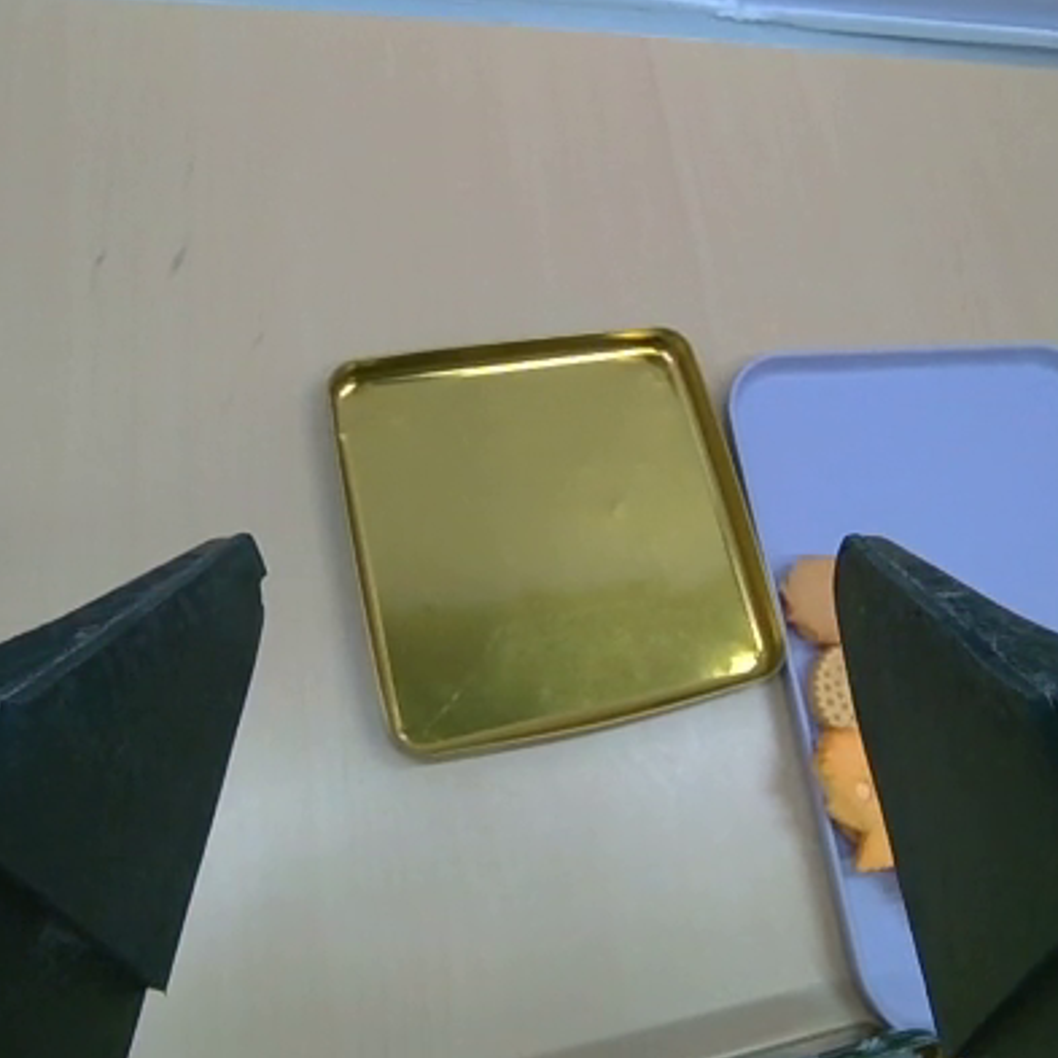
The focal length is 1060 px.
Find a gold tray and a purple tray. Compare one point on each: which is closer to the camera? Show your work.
Gold tray: pixel (547, 512), depth: about 46.7 cm
Purple tray: pixel (986, 459), depth: about 53.6 cm
Comparison: 46.7 < 53.6
Closer: gold tray
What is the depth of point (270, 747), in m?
0.400
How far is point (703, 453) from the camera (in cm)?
49.8
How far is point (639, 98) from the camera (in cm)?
58.3
